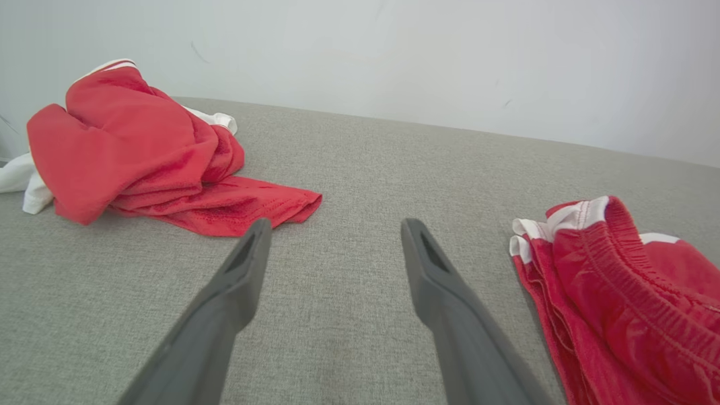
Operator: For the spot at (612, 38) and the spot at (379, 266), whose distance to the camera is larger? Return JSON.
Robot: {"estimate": "spot at (612, 38)"}
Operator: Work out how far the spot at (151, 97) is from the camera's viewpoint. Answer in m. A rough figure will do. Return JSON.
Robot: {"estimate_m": 0.27}
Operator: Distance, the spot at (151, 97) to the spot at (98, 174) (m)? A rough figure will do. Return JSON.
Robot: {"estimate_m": 0.11}
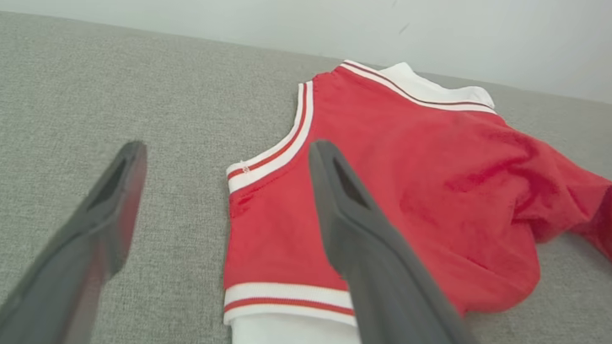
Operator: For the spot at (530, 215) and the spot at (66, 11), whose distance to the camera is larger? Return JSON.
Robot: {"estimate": "spot at (66, 11)"}
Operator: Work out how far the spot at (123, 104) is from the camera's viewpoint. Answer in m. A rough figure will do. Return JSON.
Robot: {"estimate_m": 0.29}
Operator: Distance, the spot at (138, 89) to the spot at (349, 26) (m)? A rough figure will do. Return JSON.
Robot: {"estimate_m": 0.42}
